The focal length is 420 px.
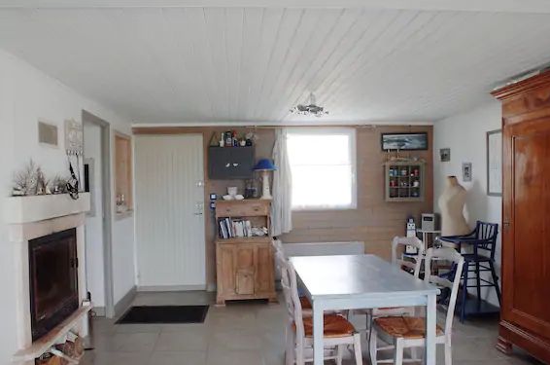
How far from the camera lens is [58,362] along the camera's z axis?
2.99 m

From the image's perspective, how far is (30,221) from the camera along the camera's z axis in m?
2.55

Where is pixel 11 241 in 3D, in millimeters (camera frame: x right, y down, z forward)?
(-1610, 362, 2476)

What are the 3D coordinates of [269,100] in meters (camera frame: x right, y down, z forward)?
(-0.06, -0.81, 4.16)

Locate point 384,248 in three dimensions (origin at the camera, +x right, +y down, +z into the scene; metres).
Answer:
(1.53, 0.93, 5.88)

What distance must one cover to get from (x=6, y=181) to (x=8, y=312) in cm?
79

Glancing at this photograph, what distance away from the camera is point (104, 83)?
10.9ft

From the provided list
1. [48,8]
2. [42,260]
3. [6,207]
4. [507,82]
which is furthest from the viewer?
[507,82]

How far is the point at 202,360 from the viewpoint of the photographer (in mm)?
3364

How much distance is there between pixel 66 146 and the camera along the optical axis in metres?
3.38

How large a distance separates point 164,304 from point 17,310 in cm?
256

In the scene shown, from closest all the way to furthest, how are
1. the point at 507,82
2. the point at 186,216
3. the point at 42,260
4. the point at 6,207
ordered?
the point at 6,207
the point at 42,260
the point at 507,82
the point at 186,216

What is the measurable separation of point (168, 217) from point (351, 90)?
3.07 meters

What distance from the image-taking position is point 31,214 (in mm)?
2568

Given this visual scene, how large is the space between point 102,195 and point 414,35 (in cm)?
348

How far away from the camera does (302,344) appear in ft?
8.77

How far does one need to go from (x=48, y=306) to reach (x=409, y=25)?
299 centimetres

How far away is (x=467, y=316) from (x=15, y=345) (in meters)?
4.02

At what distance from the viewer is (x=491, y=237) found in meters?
4.33

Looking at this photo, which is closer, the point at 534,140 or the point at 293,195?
the point at 534,140

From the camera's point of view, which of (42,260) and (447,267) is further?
(447,267)

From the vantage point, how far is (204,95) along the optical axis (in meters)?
3.87

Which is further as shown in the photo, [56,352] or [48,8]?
[56,352]
